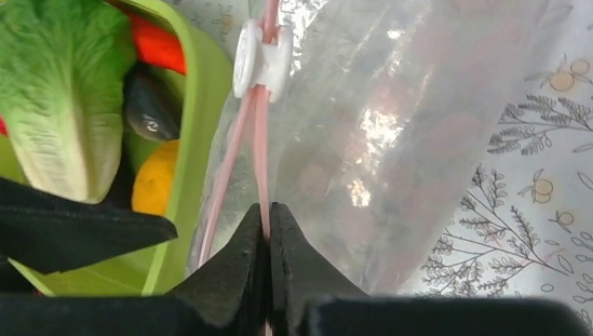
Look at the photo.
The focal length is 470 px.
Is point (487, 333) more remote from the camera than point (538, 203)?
nope

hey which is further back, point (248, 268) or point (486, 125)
point (486, 125)

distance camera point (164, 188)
~349 mm

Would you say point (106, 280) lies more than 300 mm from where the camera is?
yep

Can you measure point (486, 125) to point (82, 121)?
~287 mm

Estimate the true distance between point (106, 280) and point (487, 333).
~460 mm

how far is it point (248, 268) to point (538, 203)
~236 mm

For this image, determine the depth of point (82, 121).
~351 mm

